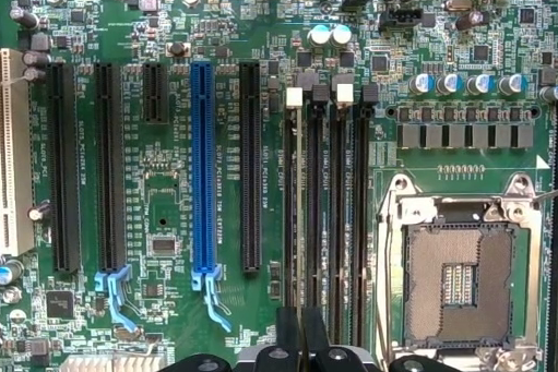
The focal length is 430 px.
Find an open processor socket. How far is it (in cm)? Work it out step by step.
Location: (461, 268)
Endpoints: (377, 271), (539, 273)
Size in pixels = √((539 - 377)² + (273 - 271)²) = 162 px
Real size ≈ 7.8 cm
Depth = focal length · real size / size in pixels = 430 · 7.8 / 162 = 20.7 cm
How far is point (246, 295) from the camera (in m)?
0.20
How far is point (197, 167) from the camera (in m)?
0.19
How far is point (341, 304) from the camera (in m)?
0.20
